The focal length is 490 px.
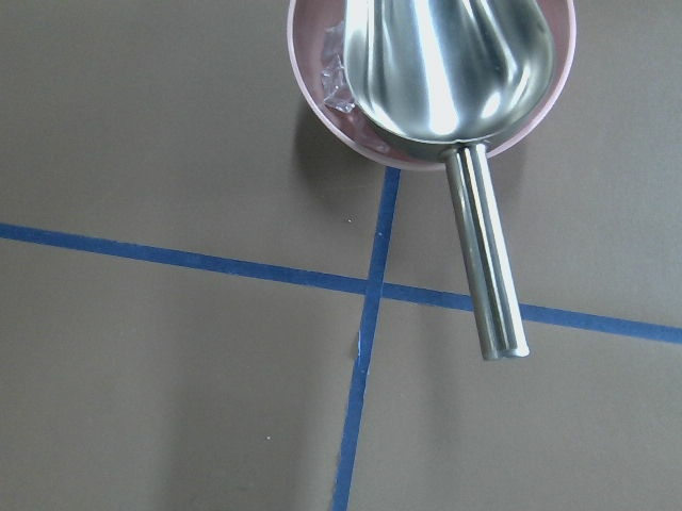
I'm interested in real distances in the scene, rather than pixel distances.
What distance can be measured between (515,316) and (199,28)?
10.95 inches

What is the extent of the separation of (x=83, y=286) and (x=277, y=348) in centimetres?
13.5

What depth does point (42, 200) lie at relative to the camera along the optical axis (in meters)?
0.329

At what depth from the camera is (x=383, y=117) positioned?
0.774 feet

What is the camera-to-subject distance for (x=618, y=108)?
0.320m

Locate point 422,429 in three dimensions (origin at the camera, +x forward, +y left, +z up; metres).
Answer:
(0.310, -0.050, -0.111)

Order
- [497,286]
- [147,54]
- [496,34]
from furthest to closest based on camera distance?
1. [147,54]
2. [496,34]
3. [497,286]

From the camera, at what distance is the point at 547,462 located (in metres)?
0.306

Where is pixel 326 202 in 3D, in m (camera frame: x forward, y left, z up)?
(0.322, 0.010, 0.034)

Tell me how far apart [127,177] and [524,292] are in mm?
271

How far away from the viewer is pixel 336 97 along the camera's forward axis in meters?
0.290

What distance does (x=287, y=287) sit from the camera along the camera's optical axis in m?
0.319

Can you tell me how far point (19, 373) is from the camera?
32.2cm

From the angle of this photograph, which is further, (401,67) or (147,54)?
(147,54)

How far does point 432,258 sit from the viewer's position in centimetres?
31.8

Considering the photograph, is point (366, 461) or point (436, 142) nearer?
point (436, 142)

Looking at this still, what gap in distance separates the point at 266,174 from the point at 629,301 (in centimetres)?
24.6

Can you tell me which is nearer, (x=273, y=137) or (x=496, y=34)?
(x=496, y=34)

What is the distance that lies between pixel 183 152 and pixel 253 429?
7.34 inches

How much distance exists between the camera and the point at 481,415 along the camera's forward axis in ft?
1.016

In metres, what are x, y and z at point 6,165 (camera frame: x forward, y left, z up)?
(0.332, 0.227, 0.060)

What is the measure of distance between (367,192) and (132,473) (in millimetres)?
236

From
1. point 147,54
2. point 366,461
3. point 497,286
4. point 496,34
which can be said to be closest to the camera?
point 497,286
